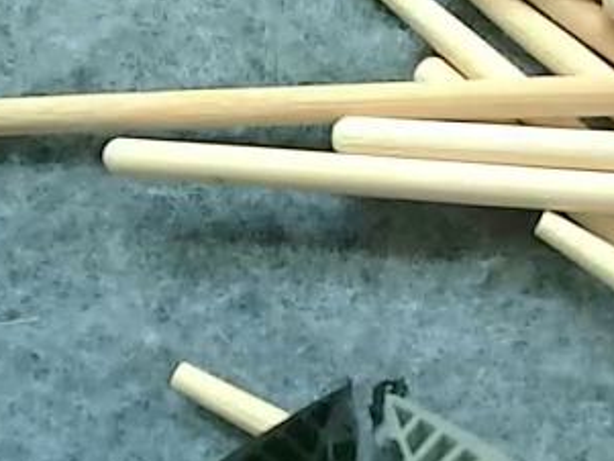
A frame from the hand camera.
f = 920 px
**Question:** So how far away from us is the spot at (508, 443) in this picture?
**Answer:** 130 millimeters

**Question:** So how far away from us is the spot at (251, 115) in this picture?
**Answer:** 135 millimeters

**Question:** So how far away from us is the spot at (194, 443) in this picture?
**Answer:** 138 millimeters

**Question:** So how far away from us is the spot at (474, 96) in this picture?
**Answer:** 127 millimeters

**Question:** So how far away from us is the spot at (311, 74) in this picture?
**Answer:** 142 millimeters

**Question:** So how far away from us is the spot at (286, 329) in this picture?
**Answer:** 138 millimeters

